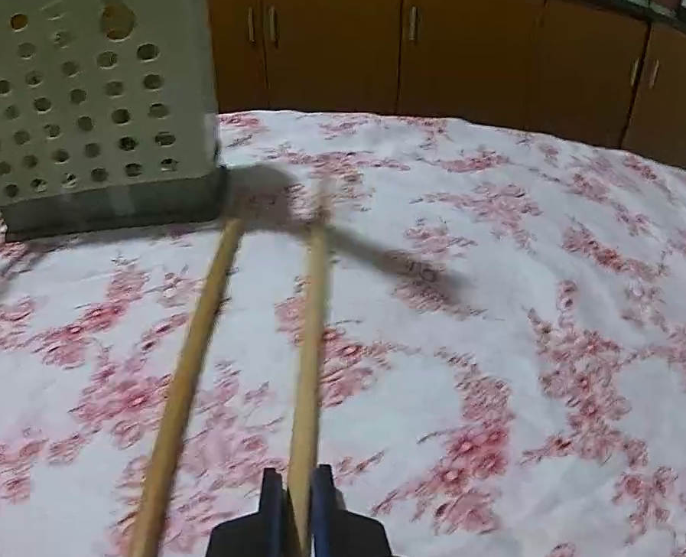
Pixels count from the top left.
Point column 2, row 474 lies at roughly 4.6 in from the camera.
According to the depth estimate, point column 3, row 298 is 7.2 in from the camera.
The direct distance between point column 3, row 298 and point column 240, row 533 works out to 7.1 in.
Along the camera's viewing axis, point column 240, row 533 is 3.3 in out.
